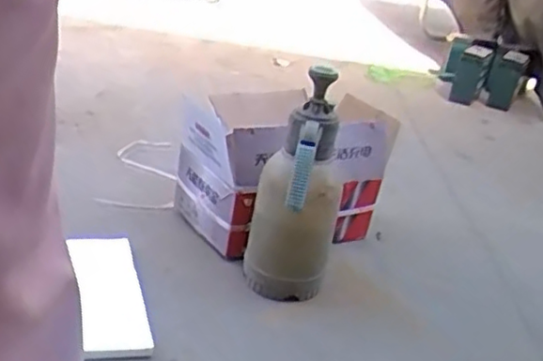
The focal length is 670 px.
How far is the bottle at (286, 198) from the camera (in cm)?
98.5
